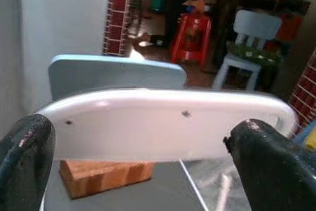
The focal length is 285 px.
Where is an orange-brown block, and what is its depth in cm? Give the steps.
Location: (103, 174)
Edges: (62, 179), (144, 181)
Span in the image = sqrt((144 - 62)^2 + (181 - 179)^2) = 82 px
Actual span ≈ 19.8 cm
Depth = focal length * actual span / span in the image = 285 * 19.8 / 82 = 68.8 cm
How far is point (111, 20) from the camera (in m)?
0.994
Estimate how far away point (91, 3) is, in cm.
97.3
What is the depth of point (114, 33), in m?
1.018
